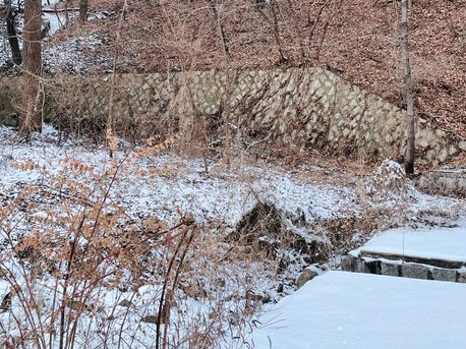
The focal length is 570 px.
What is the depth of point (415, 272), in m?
5.715
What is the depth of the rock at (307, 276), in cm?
577.3
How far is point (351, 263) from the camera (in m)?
6.004
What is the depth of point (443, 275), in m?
5.629
